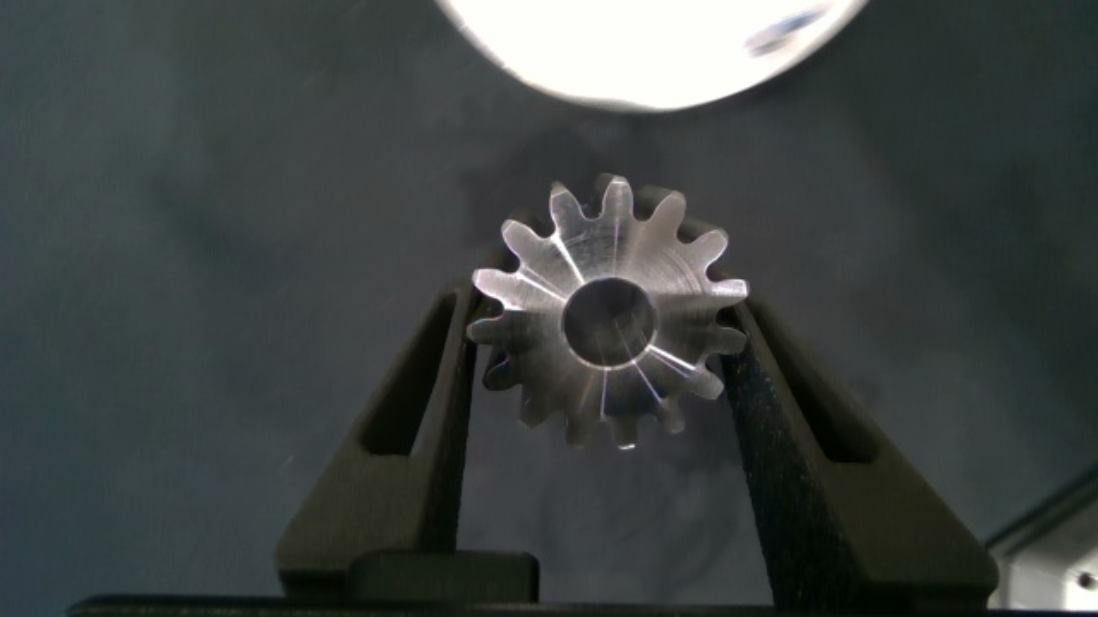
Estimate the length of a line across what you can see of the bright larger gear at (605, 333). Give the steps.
Real span ≈ 4.5 cm
Edges: (597, 425), (621, 179)
Span in pixels = √((621 − 597)² + (425 − 179)²) = 247 px
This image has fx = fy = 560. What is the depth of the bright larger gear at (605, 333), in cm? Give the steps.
Distance from the camera = focal length × real span ÷ span in pixels = 560 × 4.5 ÷ 247 = 10.2 cm
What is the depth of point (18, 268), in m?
0.17
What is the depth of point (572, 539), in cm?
20.0
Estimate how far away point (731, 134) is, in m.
0.17
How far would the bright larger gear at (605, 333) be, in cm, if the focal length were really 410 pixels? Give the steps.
Distance from the camera = focal length × real span ÷ span in pixels = 410 × 4.5 ÷ 247 = 7.5 cm
